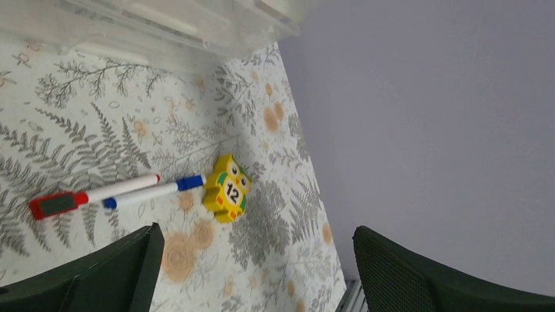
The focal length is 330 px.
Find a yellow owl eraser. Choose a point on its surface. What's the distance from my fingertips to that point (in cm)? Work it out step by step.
Where the fingertips would meet: at (255, 229), depth ≈ 14.9 cm
Yellow owl eraser: at (228, 184), depth ≈ 36.0 cm
Ahead = object depth - fingertip depth = 36.0 - 14.9 = 21.1 cm
Right of the fingertips ≈ -3.3 cm
Down from the fingertips ≈ -2.2 cm
Straight-line distance = √(ahead² + right² + down²) = √(21.1² + (-3.3)² + (-2.2)²) = 21.5 cm
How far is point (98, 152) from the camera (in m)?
0.26
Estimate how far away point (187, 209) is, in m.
0.33
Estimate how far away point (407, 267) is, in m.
0.09
